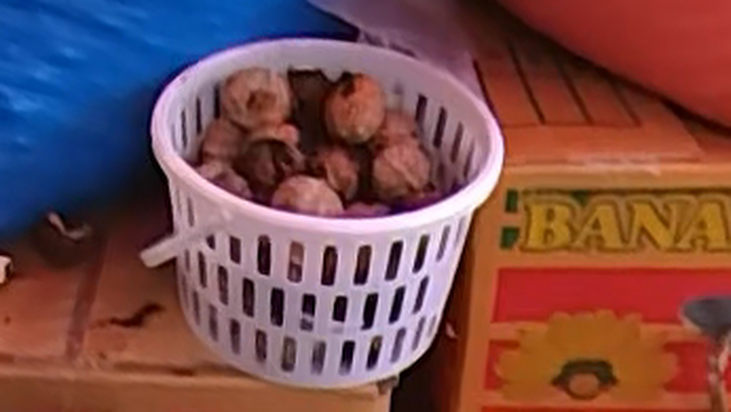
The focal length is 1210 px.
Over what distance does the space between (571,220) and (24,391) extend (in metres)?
0.306

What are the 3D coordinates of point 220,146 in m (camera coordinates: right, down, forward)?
(-0.078, -0.032, 0.649)

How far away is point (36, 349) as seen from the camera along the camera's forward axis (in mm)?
631

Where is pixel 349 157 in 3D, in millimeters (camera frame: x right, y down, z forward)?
(-9, -26, 642)

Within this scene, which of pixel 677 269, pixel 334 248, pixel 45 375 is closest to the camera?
pixel 334 248

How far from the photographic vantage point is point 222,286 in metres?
0.601

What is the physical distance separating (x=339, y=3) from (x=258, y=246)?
0.160 meters

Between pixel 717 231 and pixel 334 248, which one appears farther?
pixel 717 231

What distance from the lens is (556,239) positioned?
672 millimetres

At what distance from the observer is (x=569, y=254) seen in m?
0.678

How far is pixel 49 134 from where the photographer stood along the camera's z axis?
2.102ft

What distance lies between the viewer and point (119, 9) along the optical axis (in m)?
0.619

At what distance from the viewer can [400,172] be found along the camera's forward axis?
642mm

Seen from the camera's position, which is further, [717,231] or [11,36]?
[717,231]

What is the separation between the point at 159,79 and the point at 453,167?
0.167 m

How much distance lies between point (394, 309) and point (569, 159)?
5.05 inches

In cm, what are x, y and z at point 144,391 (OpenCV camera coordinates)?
(-11.6, 9.8, 62.9)

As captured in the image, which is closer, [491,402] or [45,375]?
[45,375]

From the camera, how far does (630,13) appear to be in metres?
0.663

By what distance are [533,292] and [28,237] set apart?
284 millimetres

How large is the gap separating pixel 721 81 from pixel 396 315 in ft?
0.707

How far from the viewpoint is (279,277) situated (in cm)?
57.7

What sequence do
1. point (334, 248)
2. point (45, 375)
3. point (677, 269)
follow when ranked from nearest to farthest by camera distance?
point (334, 248) → point (45, 375) → point (677, 269)
